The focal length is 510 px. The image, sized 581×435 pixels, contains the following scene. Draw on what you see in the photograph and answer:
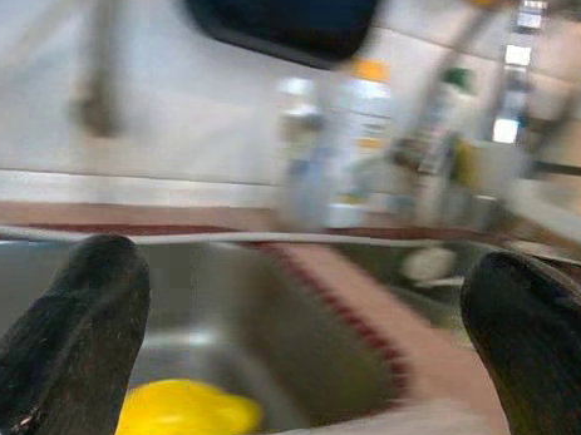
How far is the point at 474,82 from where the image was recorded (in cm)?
82.9

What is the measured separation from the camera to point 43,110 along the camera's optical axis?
1.769 feet

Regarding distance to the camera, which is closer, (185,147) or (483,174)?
(185,147)

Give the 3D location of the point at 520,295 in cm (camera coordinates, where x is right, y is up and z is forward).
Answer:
(3.8, -1.3, 8.4)

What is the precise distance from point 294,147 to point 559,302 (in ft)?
1.79

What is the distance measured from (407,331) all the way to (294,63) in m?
0.39

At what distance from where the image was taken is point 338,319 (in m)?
0.49

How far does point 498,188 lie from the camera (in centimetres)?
89.1

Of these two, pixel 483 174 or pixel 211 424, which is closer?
pixel 211 424

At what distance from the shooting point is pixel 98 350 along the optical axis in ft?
0.23

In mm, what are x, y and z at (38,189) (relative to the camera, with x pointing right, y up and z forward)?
(-290, 32, 567)

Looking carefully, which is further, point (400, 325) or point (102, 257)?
point (400, 325)

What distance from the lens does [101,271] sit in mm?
81

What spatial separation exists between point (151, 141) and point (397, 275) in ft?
1.39

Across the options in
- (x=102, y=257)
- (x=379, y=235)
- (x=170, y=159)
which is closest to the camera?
(x=102, y=257)

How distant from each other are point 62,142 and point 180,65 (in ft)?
0.54

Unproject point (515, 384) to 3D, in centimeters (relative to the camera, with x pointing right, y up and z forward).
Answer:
(3.7, -2.8, 8.3)

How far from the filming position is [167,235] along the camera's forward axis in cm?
57.5

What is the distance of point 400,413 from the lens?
1.100 ft

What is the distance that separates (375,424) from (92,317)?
11.17 inches

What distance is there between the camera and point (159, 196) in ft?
2.13

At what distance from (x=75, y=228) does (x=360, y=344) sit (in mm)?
322

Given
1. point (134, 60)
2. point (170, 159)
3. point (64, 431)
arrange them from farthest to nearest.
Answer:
point (170, 159) → point (134, 60) → point (64, 431)
